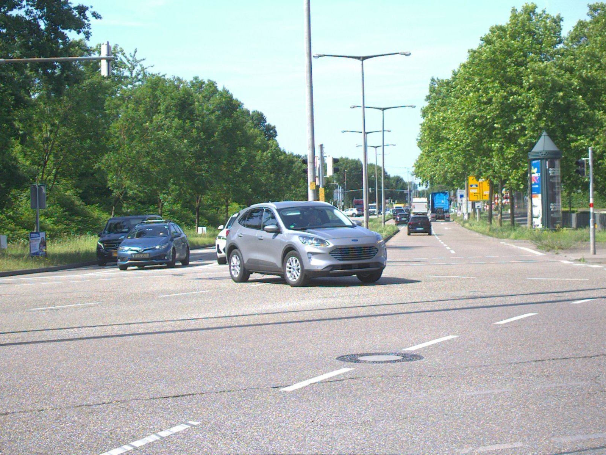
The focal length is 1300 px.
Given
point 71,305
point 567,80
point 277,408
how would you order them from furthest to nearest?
point 567,80, point 71,305, point 277,408

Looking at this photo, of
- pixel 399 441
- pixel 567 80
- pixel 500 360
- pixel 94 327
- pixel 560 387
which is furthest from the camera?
pixel 567 80

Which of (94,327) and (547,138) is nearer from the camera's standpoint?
(94,327)

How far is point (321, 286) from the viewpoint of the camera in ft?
83.3

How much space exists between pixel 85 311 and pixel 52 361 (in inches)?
280

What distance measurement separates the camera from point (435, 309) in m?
18.9

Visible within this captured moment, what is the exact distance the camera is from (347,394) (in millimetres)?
10678

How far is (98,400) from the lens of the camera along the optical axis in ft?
35.4

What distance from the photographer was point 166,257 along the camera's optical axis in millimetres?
40350

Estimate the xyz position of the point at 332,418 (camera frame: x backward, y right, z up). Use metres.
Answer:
(-9.60, 0.22, -1.40)

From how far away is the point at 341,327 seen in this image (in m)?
16.5

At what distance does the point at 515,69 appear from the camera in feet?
239

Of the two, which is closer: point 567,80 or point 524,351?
point 524,351

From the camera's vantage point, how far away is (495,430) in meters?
8.99

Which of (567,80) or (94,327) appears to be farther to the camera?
(567,80)

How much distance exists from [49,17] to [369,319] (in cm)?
3820

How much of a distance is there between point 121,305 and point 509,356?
9.99m

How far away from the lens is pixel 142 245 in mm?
40585

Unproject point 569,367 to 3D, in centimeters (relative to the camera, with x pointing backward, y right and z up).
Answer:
(-1221, 251, -130)

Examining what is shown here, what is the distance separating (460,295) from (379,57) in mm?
49729

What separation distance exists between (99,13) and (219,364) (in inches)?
1630

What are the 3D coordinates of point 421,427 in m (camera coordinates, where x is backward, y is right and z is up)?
(-9.08, 0.83, -1.39)

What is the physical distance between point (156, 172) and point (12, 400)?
61.9 m
